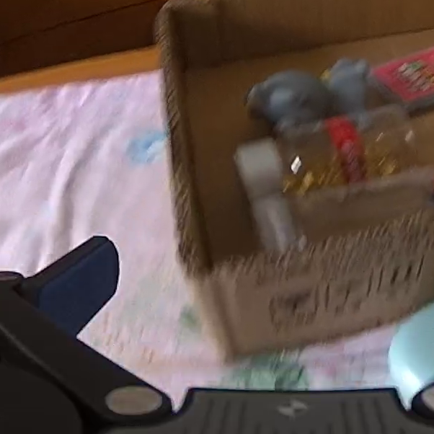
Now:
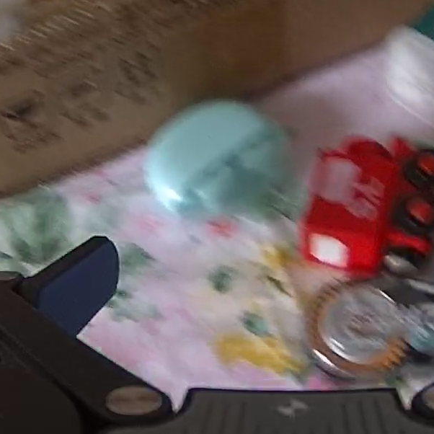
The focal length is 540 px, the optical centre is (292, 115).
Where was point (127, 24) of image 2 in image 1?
[407, 241]
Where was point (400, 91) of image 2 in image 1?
out of view
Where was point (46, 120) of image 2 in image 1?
[310, 309]
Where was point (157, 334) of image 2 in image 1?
out of view
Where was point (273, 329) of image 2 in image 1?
out of view
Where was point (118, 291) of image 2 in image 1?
out of view
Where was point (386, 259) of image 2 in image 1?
out of view
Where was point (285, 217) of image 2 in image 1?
out of view
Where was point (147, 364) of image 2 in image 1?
out of view
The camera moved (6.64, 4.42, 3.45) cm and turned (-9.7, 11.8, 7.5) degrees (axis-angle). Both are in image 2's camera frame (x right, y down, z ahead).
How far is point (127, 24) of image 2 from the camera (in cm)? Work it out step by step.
Same point in image 1: (407, 241)
Lens distortion: too large to triangulate
Estimated depth ≈ 18.9 cm
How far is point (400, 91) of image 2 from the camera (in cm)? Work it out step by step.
Same point in image 1: out of view, so can't triangulate
Estimated depth ≈ 25.5 cm
